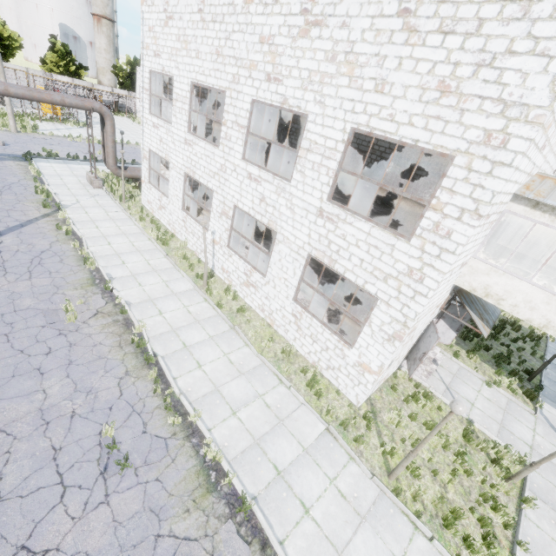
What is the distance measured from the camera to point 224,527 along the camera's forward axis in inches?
237

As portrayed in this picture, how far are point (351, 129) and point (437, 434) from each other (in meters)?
9.95

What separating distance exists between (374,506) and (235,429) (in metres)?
4.05

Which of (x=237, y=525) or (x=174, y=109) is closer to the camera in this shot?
(x=237, y=525)

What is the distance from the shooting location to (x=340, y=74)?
761 cm

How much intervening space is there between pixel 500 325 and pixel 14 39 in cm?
7178

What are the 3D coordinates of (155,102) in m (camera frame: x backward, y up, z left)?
(-16.66, 10.54, 7.31)

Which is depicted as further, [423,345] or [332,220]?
[423,345]

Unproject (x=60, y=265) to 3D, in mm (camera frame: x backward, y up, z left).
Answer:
(-11898, 539, 9314)

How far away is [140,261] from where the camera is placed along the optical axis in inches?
536

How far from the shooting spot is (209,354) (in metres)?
9.89

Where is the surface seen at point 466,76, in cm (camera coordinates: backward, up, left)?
(-575, 416, -389)

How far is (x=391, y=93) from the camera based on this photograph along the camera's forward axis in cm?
680

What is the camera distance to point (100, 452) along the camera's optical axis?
261 inches

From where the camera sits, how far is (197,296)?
1241cm

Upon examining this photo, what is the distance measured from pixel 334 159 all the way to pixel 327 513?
9350 mm

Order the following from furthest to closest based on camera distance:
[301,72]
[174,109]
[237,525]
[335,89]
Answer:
[174,109]
[301,72]
[335,89]
[237,525]

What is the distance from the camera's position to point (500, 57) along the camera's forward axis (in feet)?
17.5

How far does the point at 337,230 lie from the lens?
868 centimetres

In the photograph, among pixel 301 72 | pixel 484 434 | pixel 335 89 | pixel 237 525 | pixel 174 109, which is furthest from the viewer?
pixel 174 109

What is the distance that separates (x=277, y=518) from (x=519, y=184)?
10.1 meters

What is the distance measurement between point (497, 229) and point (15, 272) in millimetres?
18752

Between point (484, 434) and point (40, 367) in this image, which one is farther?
point (484, 434)
